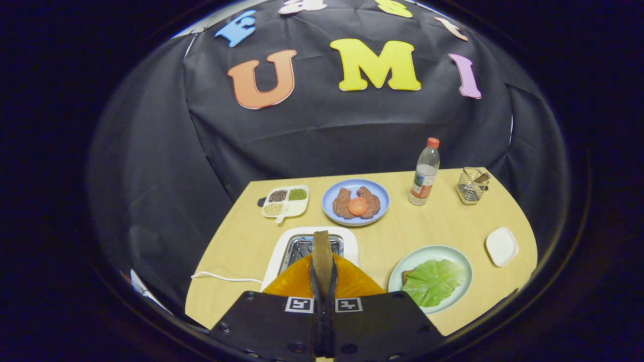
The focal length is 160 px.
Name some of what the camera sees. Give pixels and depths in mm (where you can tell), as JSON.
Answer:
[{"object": "wire basket", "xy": [471, 186]}, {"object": "blue plate", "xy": [329, 198], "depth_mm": 512}, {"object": "white toaster", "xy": [307, 248], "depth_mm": 223}, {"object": "pale green plate", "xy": [455, 254]}, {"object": "bottom bread", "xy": [406, 275], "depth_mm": 245}, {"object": "white cord", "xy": [221, 277]}]

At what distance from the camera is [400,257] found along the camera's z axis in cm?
30.4

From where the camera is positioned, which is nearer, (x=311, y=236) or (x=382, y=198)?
(x=311, y=236)

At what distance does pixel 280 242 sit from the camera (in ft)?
0.73

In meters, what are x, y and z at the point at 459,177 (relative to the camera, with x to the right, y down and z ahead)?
(0.584, -0.034, 0.535)

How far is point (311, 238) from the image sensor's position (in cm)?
22.7

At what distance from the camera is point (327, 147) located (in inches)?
26.93

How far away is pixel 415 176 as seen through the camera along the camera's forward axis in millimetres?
410

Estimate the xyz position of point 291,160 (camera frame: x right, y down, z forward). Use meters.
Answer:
(-0.162, -0.121, 0.718)

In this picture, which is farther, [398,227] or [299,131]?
[299,131]

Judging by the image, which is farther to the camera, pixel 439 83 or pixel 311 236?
pixel 439 83

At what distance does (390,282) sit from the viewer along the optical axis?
0.776 feet

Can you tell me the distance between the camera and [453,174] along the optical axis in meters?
0.56

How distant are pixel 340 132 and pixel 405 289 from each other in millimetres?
652

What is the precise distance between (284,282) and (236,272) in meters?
0.34

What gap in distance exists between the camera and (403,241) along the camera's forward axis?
1.129 ft

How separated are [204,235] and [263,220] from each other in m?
0.49

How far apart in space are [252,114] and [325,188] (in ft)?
1.58
